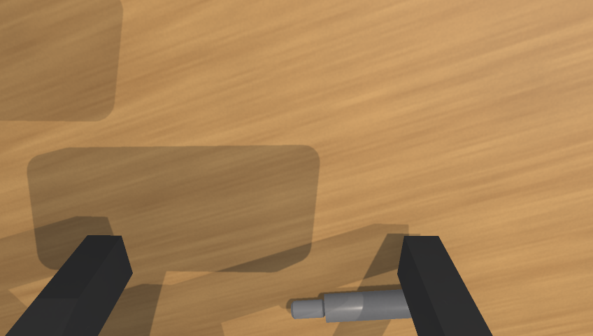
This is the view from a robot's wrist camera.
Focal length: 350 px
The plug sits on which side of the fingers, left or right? Right
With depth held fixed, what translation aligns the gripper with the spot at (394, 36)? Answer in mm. Right by 35 mm, up by 58 mm
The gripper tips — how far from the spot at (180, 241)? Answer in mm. About 30 mm
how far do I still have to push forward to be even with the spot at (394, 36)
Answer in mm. About 18 mm
